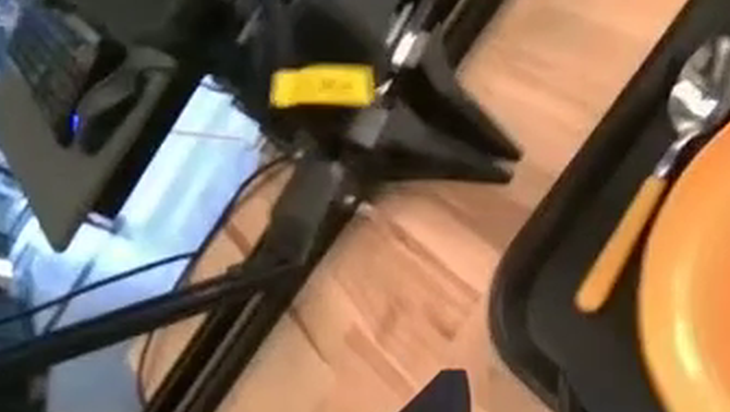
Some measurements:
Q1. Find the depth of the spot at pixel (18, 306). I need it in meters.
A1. It's roughly 3.312 m from the lens.

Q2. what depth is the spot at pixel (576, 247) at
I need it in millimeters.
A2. Estimated at 473 mm.

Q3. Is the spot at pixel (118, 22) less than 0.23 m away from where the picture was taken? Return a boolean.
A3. false

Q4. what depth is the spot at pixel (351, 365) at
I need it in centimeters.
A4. I'd estimate 57.8 cm.

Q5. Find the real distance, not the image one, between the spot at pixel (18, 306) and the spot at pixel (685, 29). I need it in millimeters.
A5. Approximately 3385 mm.

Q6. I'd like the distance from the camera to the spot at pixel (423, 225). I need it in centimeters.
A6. Close to 58.9 cm.

